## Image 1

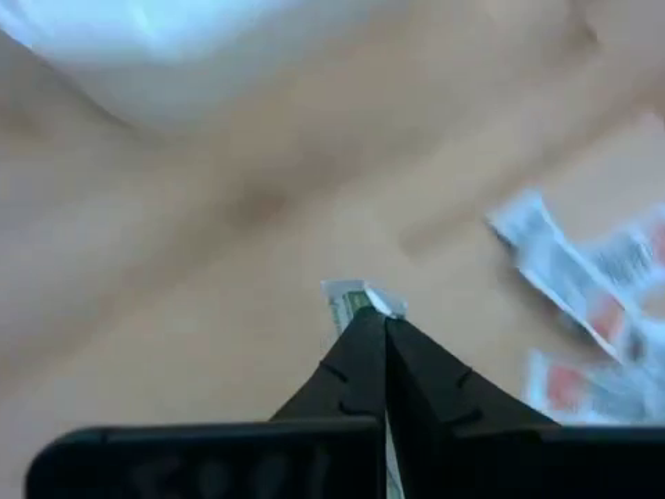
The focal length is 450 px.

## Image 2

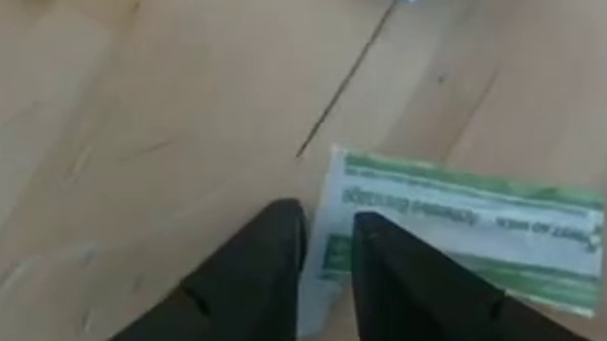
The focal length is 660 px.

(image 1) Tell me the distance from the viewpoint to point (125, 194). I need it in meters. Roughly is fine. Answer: 0.21 m.
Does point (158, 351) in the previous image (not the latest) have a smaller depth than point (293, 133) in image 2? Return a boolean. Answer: False
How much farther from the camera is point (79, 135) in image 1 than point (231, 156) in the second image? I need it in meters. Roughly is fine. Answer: 0.12 m.
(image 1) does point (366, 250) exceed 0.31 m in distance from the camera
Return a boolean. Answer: False
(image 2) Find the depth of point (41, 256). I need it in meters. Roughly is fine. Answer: 0.09 m.
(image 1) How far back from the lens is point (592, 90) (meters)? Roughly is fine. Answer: 0.22 m.
